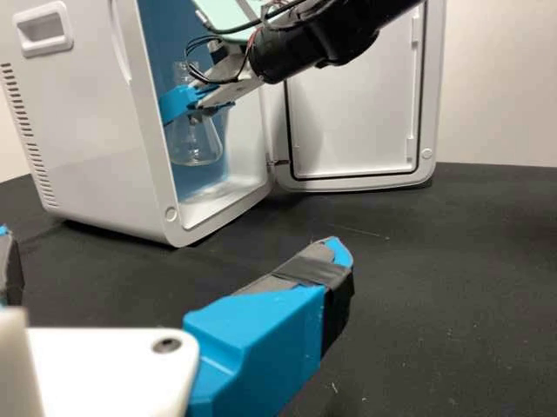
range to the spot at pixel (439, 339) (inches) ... 12.6
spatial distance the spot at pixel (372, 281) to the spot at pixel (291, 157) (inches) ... 12.0
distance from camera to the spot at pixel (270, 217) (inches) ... 23.1
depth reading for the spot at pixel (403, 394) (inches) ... 10.7
